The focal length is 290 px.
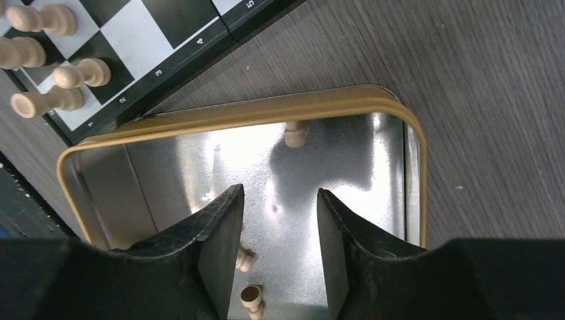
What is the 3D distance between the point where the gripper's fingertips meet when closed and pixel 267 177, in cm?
4.2

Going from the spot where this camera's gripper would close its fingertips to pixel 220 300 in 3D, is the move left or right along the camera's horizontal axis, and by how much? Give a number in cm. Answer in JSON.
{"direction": "left", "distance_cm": 1.9}

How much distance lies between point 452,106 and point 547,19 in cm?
5.4

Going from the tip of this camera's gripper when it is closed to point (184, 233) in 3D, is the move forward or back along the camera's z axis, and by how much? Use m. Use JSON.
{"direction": "back", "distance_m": 0.064}

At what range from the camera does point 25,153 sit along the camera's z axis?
226mm

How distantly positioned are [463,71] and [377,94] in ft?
0.18

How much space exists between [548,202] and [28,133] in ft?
1.17

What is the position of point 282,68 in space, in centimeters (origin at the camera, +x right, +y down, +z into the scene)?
(-0.1, -5.3, 16.6)

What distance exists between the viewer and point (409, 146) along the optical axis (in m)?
0.17

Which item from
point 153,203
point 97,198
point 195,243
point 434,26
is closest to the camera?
point 195,243

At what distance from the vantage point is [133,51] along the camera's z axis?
0.16 meters

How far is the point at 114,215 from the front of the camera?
7.28 inches

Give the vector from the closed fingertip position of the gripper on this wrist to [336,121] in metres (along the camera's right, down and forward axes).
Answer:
(0.033, -0.040, 0.019)

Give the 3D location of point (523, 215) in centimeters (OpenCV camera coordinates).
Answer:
(14.5, 3.3, 17.3)

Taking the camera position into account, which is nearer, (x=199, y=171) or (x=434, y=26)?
(x=434, y=26)

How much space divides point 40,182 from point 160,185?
4.52 inches

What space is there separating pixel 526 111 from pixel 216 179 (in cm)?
18.6

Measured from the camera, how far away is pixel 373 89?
152 mm

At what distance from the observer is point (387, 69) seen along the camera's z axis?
0.16 meters

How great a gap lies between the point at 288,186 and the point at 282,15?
0.335 ft

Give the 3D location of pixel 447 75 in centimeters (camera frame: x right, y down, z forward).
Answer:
(8.7, -4.5, 15.2)

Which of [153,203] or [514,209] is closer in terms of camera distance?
[514,209]

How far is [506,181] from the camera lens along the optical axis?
0.17 metres

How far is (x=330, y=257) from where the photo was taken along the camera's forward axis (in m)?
0.10

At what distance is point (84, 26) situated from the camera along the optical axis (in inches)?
6.30

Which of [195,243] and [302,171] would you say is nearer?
[195,243]

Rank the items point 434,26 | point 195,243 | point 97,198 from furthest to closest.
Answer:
point 97,198
point 434,26
point 195,243
